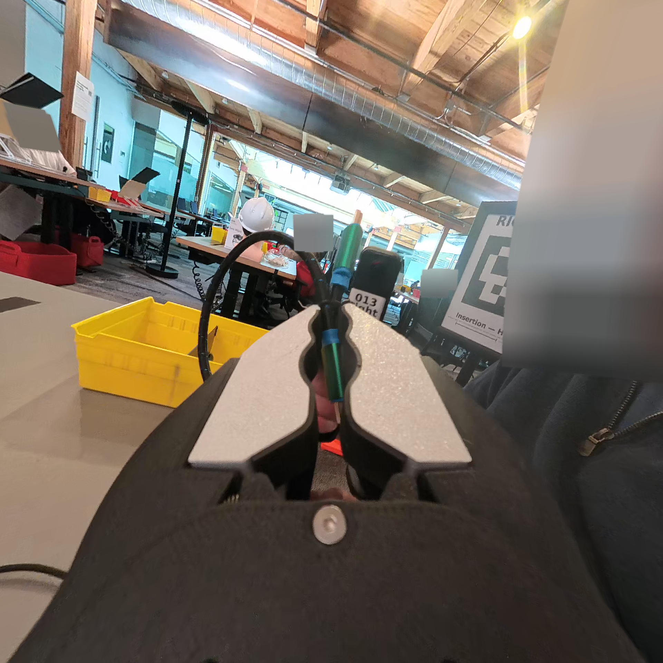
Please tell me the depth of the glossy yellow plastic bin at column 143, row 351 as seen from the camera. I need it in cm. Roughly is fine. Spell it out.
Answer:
Forty centimetres
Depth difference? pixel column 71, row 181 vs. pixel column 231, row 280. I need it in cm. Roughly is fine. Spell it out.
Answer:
Twenty-eight centimetres
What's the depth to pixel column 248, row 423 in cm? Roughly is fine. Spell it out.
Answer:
Seven centimetres
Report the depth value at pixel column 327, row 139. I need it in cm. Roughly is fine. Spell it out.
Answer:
Three hundred eighty-three centimetres
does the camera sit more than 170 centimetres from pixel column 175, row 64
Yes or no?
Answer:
Yes
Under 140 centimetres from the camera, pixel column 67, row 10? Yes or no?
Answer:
No
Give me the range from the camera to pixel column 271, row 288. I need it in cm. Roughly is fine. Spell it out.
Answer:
Three hundred twenty-three centimetres
